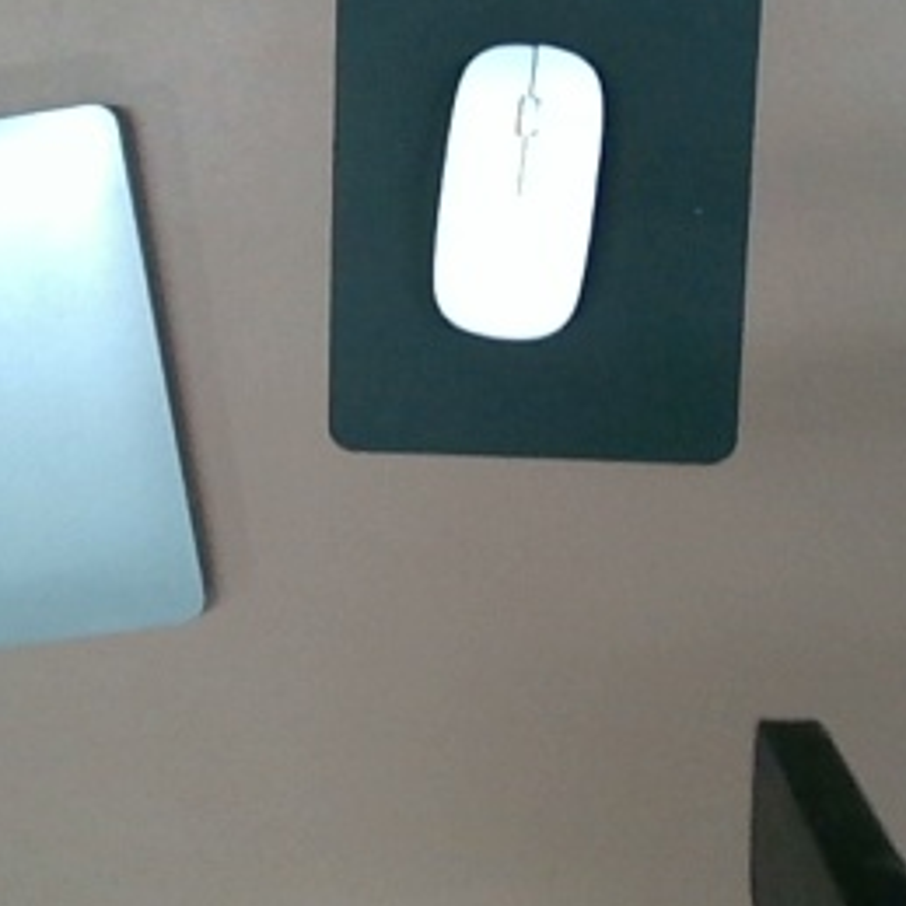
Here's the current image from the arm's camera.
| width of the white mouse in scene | 6 centimeters |
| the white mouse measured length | 11 centimeters |
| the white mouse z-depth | 51 centimeters |
